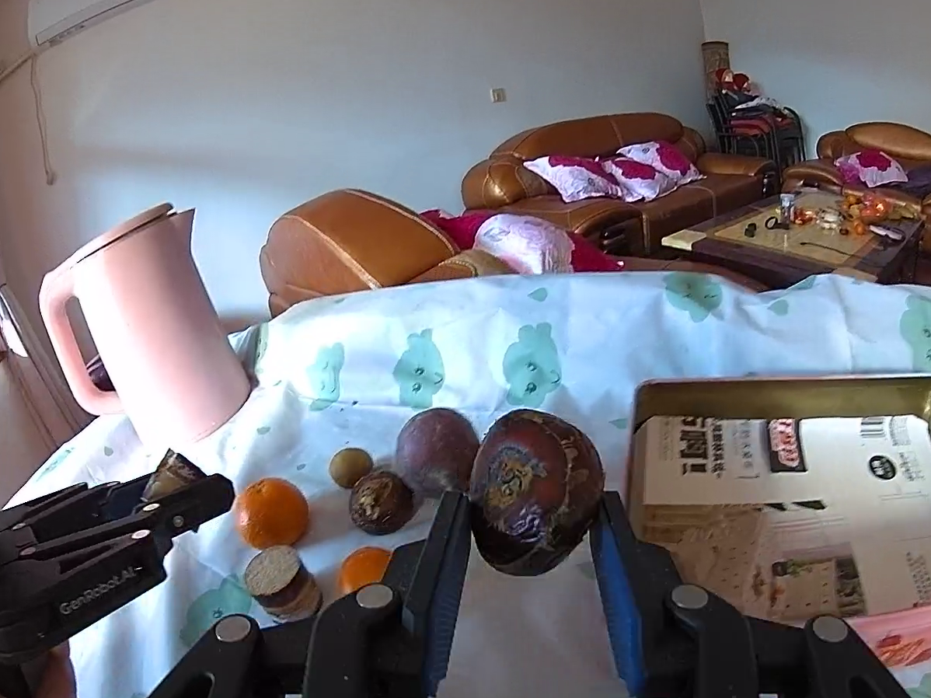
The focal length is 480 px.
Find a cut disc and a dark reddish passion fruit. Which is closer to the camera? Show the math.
Cut disc: pixel (284, 582), depth ≈ 19.1 cm
Dark reddish passion fruit: pixel (537, 500), depth ≈ 10.3 cm
Comparison: 10.3 < 19.1
Closer to the camera: dark reddish passion fruit
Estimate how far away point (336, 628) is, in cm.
6.3
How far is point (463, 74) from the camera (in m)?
2.342
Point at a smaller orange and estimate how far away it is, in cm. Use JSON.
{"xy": [364, 567], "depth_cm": 19.3}
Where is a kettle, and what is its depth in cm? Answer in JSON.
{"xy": [148, 336], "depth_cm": 32.4}
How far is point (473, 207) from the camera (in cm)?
255.6
